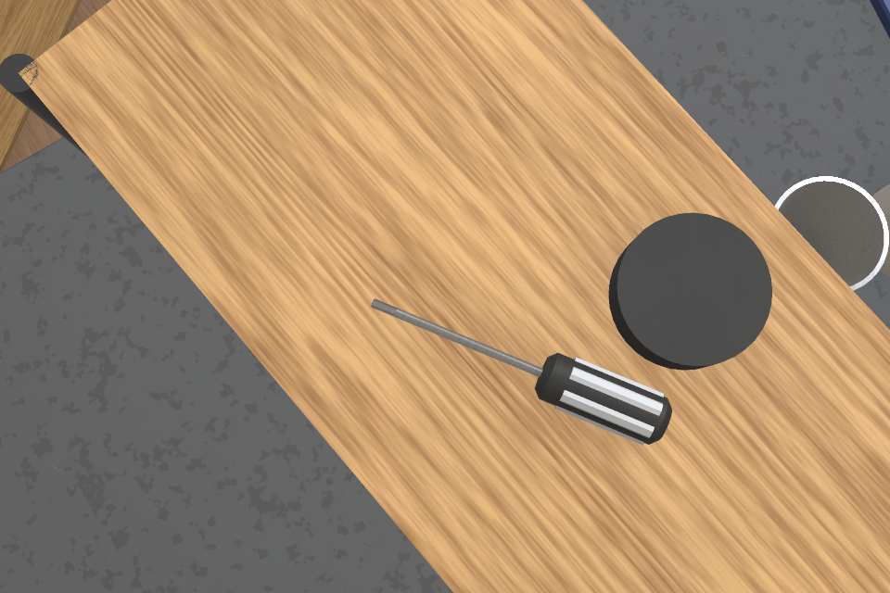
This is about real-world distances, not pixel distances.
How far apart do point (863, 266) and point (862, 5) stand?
231 millimetres

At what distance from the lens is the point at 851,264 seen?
25.97 inches

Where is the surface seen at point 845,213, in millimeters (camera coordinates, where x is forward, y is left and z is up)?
(659, -262, 54)

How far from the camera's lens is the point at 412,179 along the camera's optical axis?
1.365 ft

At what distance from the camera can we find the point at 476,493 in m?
0.40

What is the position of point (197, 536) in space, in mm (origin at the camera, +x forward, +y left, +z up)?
(690, 169, -164)

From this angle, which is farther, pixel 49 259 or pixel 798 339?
pixel 49 259

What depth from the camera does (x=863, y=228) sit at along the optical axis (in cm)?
64.9

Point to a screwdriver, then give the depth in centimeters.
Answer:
[576,386], 38.3 centimeters

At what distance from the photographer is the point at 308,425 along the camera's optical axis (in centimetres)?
70.2

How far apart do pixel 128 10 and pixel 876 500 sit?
36.7 cm

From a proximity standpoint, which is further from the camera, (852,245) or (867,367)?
(852,245)

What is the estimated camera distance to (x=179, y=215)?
413 millimetres

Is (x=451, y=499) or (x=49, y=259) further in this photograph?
(x=49, y=259)

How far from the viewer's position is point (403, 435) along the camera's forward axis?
401mm

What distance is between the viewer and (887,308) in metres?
0.72

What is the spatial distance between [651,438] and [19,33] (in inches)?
56.09
